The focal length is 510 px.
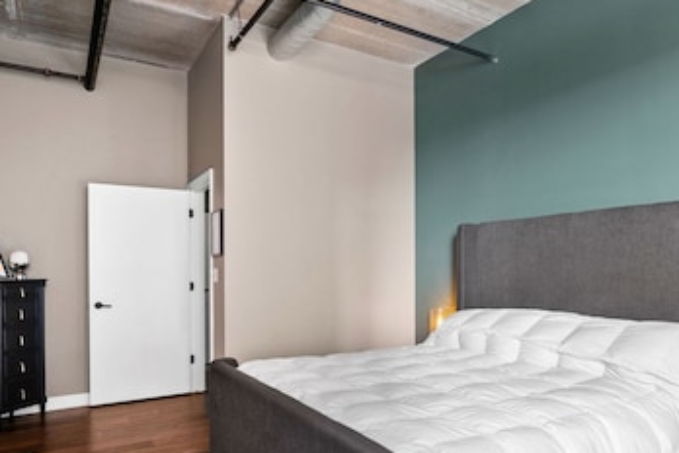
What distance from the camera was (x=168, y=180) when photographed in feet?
17.9

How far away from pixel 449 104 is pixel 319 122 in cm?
119

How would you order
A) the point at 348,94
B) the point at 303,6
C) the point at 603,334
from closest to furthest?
1. the point at 603,334
2. the point at 303,6
3. the point at 348,94

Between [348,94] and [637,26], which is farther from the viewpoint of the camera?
[348,94]

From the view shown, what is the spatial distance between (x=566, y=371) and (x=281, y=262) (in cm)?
261

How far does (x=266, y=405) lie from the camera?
2.09 meters

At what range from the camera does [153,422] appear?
4155mm

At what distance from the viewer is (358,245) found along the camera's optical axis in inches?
188

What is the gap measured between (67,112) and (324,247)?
262 cm

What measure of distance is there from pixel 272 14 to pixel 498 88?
1.86 meters

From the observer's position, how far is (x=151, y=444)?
11.9 feet

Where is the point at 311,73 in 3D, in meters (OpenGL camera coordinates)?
(-0.21, 1.30, -4.70)

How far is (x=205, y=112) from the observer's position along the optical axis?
192 inches

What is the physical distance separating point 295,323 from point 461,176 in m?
1.92

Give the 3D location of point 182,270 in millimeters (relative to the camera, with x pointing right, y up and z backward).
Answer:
(-1500, -466, -5226)

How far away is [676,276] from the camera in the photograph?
2562 mm

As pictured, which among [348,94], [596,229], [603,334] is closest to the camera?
[603,334]

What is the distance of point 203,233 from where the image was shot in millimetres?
5300

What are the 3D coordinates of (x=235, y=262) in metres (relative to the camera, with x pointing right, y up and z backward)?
(-0.81, -0.32, -4.23)

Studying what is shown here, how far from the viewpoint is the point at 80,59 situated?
5.23m

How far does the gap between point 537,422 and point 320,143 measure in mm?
3440

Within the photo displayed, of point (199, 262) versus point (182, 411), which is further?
point (199, 262)
